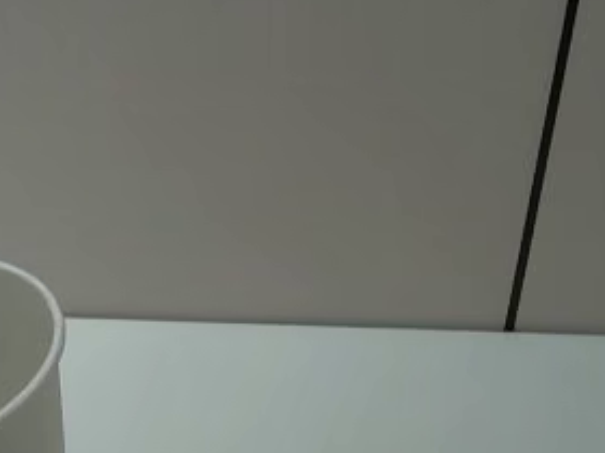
Input: In terms of distance to the camera, which is greater: point (290, 283) or point (394, 35)? Answer in a sentence.
Output: Between point (394, 35) and point (290, 283), the one that lies farther from the camera is point (290, 283).
Input: Can you tell how far point (16, 44) is from the camera? Answer in a sentence.
Output: The distance between the lens and point (16, 44) is 13.3 inches.
Input: Estimate the camera's range to point (506, 108). Answer in a sentence.
Output: The picture puts point (506, 108) at a depth of 13.9 inches.
Input: how far between point (506, 108) and point (290, 283)
Answer in a sentence.
Output: Point (506, 108) and point (290, 283) sit about 4.8 inches from each other.
Input: How far does point (61, 216) lie from the point of view of this shot? Answer in a sentence.
Output: In camera coordinates, point (61, 216) has a depth of 14.9 inches.
Input: distance camera point (219, 350)
Answer in a sentence.
Output: From the lens, point (219, 350) is about 15.0 inches away.
